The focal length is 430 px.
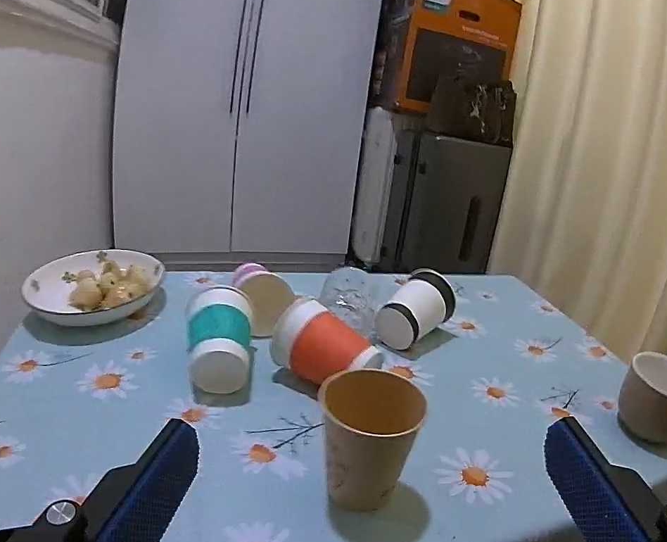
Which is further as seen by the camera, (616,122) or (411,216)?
(411,216)

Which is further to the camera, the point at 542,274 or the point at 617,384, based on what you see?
the point at 542,274

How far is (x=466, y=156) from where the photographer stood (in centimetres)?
130.2

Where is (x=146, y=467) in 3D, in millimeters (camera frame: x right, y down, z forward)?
(-43, 43, 85)

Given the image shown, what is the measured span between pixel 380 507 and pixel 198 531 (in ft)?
0.433

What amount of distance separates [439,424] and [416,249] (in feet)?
3.480

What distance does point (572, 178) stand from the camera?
1137mm

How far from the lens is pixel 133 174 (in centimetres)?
156.8

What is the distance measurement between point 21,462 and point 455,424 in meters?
0.391

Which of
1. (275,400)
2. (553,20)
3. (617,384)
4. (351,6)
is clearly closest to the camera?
(275,400)

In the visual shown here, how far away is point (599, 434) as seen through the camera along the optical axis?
14.25 inches

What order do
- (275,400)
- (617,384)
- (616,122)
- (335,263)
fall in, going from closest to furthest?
(275,400) < (617,384) < (616,122) < (335,263)

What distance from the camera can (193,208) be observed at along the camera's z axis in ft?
5.502

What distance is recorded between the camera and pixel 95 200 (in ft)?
4.734

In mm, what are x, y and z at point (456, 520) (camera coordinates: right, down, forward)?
(87, 182, 271)

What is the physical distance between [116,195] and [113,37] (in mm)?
629

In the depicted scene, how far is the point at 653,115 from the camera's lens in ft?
2.833

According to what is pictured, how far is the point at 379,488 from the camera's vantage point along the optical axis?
267 millimetres

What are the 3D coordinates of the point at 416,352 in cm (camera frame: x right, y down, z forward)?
(9.7, 9.5, 49.6)

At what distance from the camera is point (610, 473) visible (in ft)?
0.235

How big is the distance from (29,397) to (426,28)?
1509 millimetres

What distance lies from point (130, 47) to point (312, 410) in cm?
159.5

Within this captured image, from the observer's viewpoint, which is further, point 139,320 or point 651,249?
point 651,249
